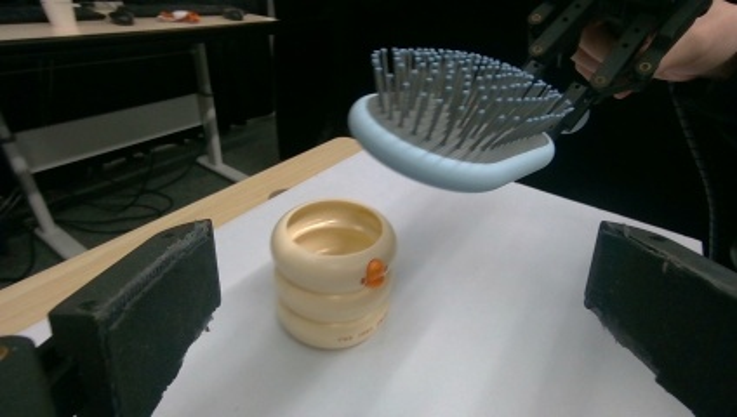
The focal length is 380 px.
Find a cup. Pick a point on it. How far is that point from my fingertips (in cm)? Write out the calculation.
Where the fingertips would meet: at (400, 233), depth ≈ 11.4 cm
Cup: at (332, 271), depth ≈ 27.2 cm
Forward = object depth - fingertip depth = 27.2 - 11.4 = 15.8 cm
Right of the fingertips ≈ -3.5 cm
Down from the fingertips ≈ 3.8 cm
Distance = sqrt(forward^2 + right^2 + down^2) = sqrt(15.8^2 + (-3.5)^2 + 3.8^2) = 16.6 cm
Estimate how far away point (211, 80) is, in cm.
211.0
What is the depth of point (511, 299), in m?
0.390
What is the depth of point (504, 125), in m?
0.150
